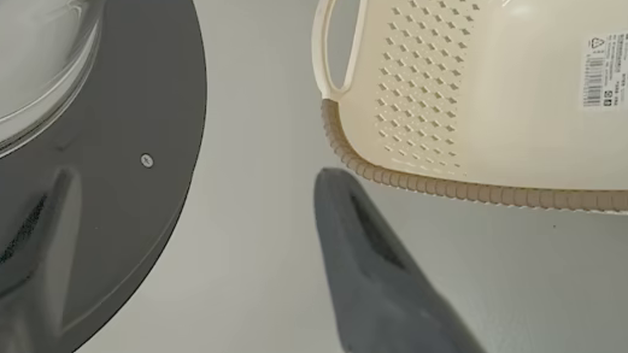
Question: dist the surface at (483, 176) to the surface at (594, 269), in millimeters? A rough figure will do.
Answer: 102

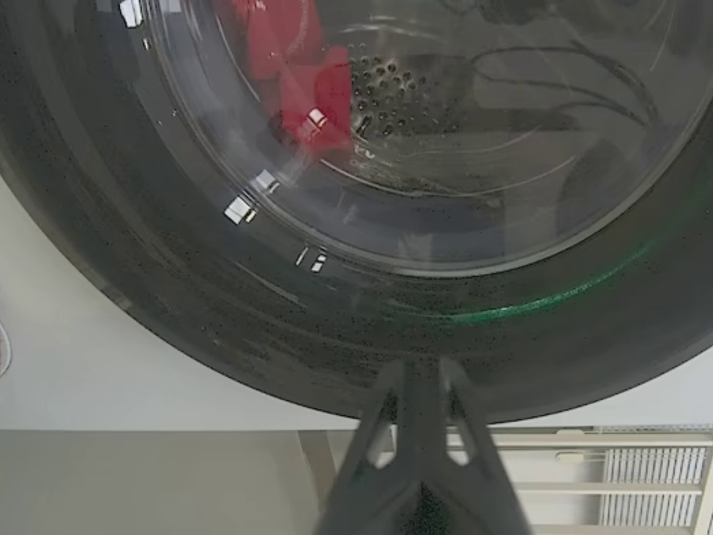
Question: dist the surface at (210, 463) to the surface at (678, 266), in millimeters? A rough figure will do.
Answer: 998

